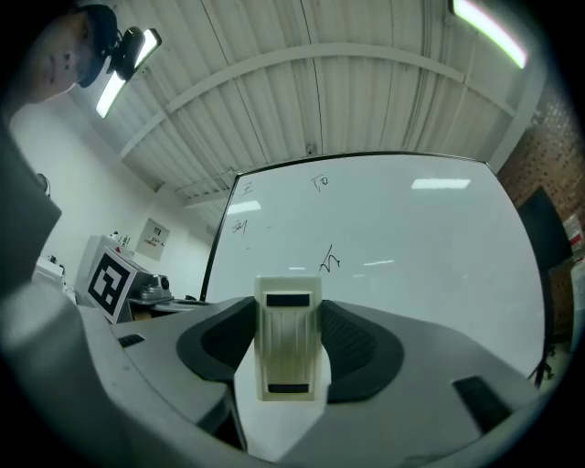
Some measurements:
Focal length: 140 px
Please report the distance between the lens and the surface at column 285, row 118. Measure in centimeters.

119.0 cm.

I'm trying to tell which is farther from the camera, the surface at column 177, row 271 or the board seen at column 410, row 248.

The surface at column 177, row 271.

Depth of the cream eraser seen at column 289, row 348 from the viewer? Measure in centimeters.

8.1 cm.

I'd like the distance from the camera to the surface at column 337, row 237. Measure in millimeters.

298 mm.

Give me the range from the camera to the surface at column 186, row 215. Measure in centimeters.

228.0 cm.

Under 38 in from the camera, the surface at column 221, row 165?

No.

